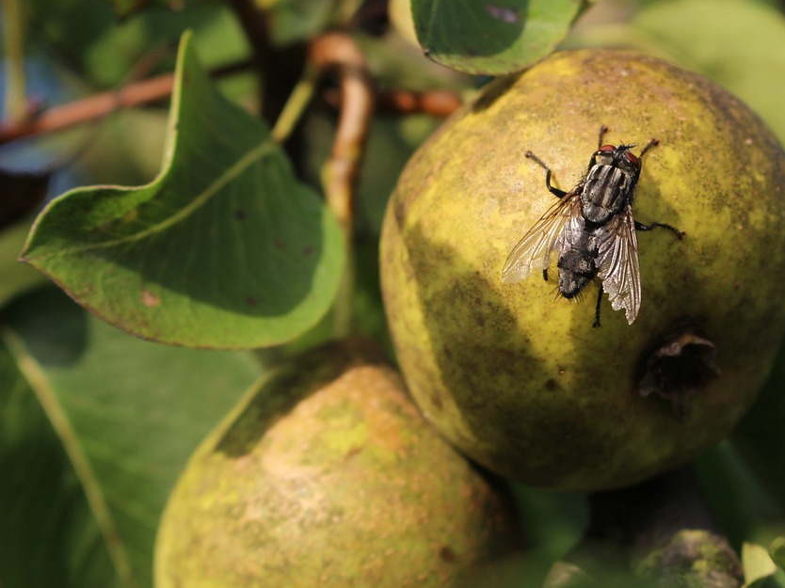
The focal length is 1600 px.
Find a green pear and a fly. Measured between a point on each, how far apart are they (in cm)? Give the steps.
Green pear: pixel (547, 339), depth ≈ 14.9 cm
Fly: pixel (589, 231), depth ≈ 14.9 cm
Difference across the image ≈ 1.1 cm
Depth difference = 14.9 − 14.9 = 0.0 cm
Straight-line distance = √(difference across the image² + depth difference²) = √(1.1² + 0.0²) = 1.1 cm
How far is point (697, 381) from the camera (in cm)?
15.8
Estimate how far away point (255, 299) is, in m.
0.160
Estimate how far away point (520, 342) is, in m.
0.149
